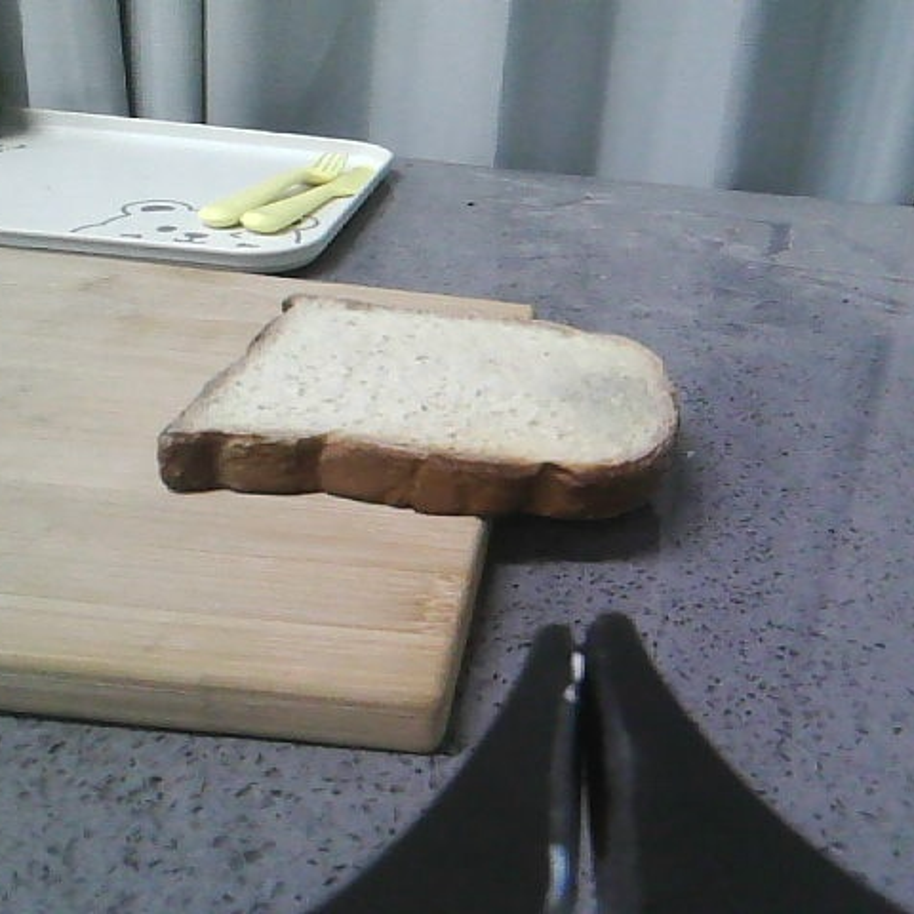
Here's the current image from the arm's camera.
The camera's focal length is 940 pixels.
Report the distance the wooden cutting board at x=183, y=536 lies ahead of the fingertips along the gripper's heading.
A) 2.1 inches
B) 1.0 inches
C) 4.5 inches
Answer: C) 4.5 inches
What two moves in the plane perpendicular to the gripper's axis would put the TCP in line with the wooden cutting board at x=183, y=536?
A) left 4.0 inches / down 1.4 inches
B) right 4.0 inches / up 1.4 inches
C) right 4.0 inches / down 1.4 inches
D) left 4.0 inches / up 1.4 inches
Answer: A) left 4.0 inches / down 1.4 inches
